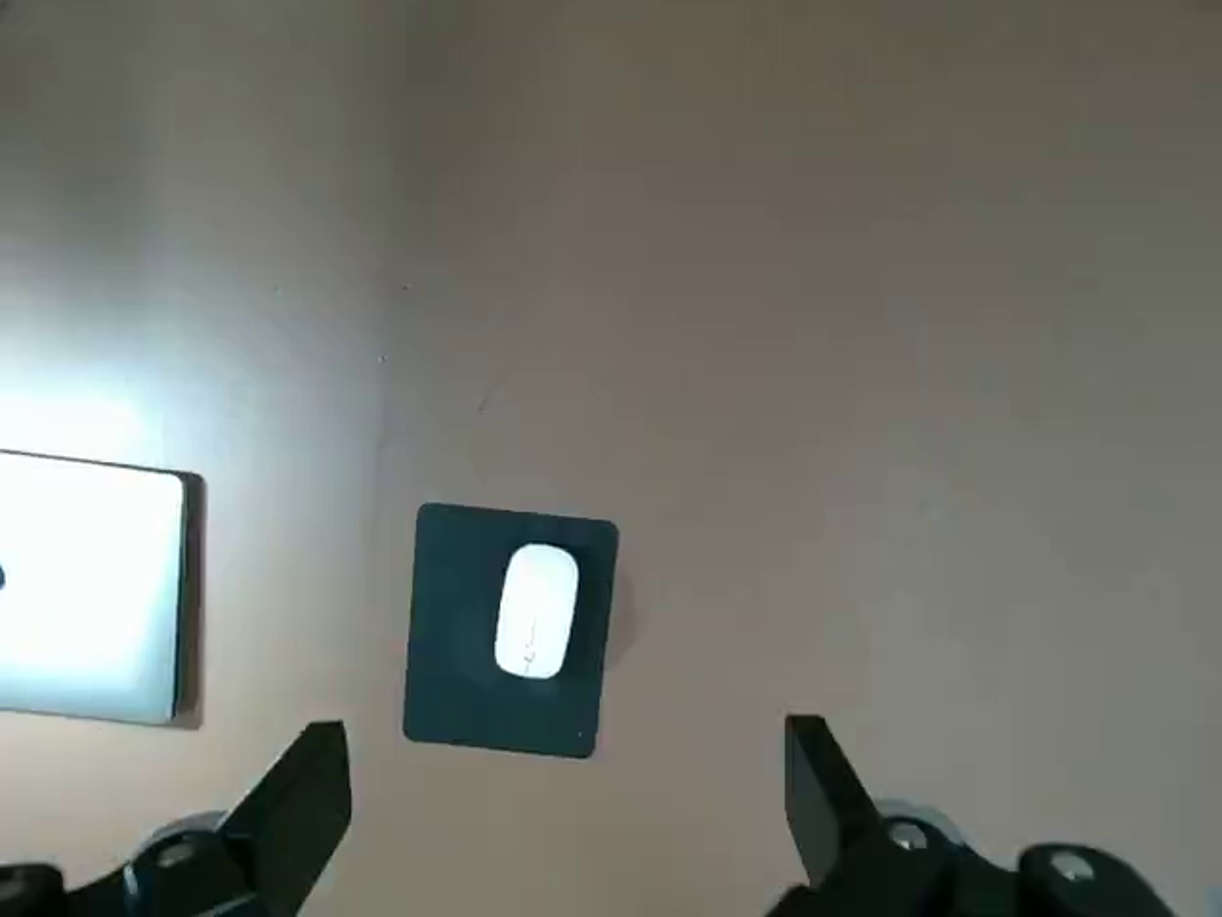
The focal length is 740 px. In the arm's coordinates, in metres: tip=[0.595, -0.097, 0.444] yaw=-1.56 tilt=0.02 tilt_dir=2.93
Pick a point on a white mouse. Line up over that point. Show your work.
White mouse: pixel (541, 577)
Where the gripper would land: (606, 457)
Gap right in the picture ≈ -0.051 m
Gap up in the picture ≈ -0.089 m
Picture right, in the arm's axes = (cos(yaw), sin(yaw)) = (cos(-1.56), sin(-1.56)) = (0.011, -1.000)
Picture up, in the arm's axes = (-sin(yaw), cos(yaw)) = (1.000, 0.011)
Move = gap right * picture right + gap up * picture up = -0.051 * (0.011, -1.000) + (-0.089) * (1.000, 0.011) = (-0.090, 0.050) m
Target = tip + move = (0.595, -0.097) + (-0.090, 0.050) = (0.505, -0.047) m
Length of the move = sqrt((-0.090)^2 + 0.050^2) = 0.103 m
Lined up already (within 0.02 m)? 0.103 >= 0.02, so no
